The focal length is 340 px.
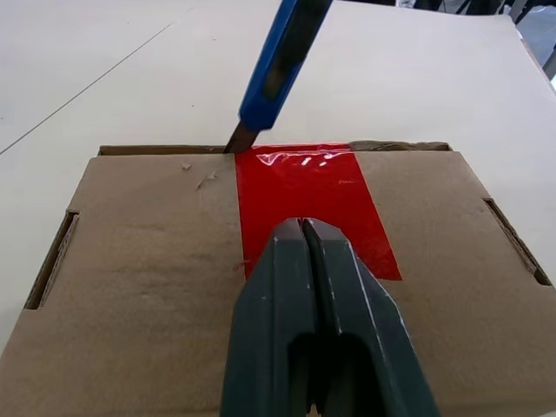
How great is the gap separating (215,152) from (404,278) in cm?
8.6

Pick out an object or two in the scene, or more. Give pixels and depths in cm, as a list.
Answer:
- red tape (315, 198): 11.7 cm

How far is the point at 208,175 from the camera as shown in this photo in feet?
0.407

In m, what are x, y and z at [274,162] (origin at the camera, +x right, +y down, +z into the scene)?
(-0.001, -0.018, 0.129)

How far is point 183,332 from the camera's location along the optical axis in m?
0.086

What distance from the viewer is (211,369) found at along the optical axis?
0.262 ft

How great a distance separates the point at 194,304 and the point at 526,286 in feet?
0.318

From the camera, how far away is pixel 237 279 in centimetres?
9.7

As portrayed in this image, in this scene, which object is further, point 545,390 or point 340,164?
point 340,164

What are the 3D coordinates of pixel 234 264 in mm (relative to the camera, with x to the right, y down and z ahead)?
(-13, 16, 100)

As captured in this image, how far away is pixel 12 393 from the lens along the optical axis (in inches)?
3.03

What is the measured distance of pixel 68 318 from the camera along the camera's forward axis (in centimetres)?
9.1

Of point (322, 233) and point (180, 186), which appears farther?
point (180, 186)

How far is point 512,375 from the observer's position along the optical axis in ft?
0.278

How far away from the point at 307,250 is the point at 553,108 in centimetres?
39.1

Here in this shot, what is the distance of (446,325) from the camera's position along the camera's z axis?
9.5 centimetres

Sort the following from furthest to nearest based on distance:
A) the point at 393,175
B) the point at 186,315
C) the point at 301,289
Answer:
the point at 393,175 > the point at 186,315 > the point at 301,289

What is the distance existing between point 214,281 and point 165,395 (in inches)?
1.19
